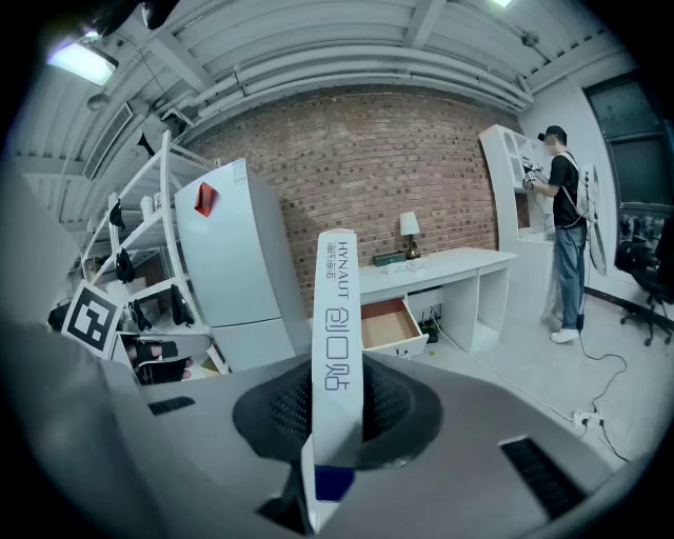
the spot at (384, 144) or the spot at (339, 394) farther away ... the spot at (384, 144)
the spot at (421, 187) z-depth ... 4.3 ft
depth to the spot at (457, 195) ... 4.4 ft
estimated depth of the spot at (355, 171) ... 4.2 ft
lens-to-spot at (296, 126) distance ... 3.9 ft
